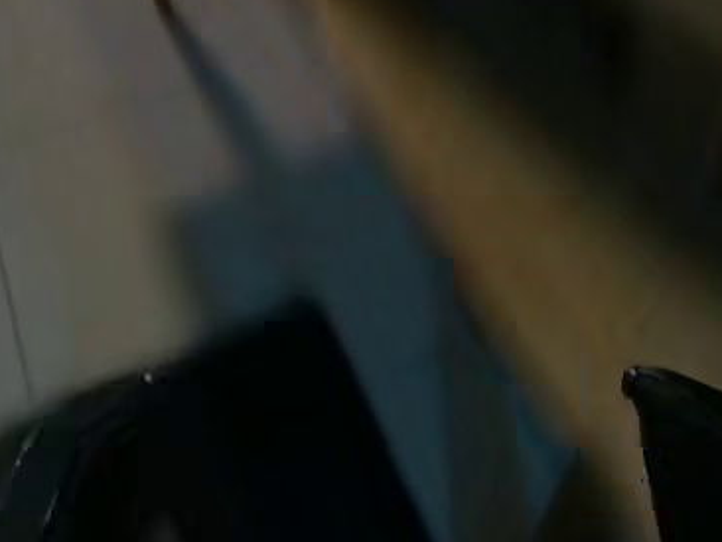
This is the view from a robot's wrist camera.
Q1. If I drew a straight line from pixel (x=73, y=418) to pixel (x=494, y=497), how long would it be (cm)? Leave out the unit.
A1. 87.0

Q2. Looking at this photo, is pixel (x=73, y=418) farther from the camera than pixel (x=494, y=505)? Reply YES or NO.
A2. NO.

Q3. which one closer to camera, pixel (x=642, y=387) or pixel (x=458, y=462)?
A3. pixel (x=642, y=387)

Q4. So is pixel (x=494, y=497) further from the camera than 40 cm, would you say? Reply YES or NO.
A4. YES.

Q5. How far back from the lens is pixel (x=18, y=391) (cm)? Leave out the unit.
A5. 94.9

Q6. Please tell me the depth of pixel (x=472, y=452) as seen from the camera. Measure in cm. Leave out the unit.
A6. 92.9

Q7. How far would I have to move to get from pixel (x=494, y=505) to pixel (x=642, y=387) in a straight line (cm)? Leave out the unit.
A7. 83.8

